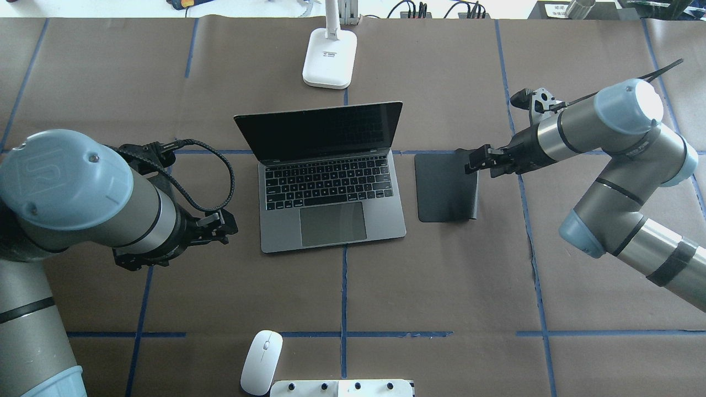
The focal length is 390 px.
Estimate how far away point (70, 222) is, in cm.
29.2
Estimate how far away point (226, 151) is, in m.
0.899
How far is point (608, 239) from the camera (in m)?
0.581
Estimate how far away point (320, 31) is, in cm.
99.3
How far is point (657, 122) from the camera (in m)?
0.511
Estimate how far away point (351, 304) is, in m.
0.775
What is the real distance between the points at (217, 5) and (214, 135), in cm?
54.0
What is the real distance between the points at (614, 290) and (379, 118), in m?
0.616
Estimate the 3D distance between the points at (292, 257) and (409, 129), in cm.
40.7
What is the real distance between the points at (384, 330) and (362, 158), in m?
0.375
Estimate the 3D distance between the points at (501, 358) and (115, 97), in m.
1.048
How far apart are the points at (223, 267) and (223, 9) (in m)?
0.837
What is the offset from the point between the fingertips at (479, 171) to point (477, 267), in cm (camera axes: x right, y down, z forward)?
-0.3, 20.1, -0.2
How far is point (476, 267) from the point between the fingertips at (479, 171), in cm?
20.1
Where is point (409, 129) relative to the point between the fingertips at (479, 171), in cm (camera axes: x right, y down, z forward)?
-12.9, -10.7, 11.8
